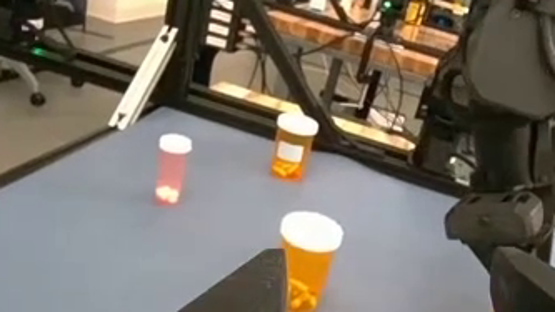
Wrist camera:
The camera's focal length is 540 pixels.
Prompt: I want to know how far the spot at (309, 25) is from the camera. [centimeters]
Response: About 168.5 cm from the camera.

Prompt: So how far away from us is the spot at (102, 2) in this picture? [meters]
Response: 3.984 m.

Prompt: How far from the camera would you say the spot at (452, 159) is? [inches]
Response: Roughly 26.9 in.

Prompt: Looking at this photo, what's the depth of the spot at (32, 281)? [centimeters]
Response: I'd estimate 38.3 cm.

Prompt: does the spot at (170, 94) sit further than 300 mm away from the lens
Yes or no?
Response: yes

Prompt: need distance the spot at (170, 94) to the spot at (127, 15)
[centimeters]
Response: About 355.2 cm apart.

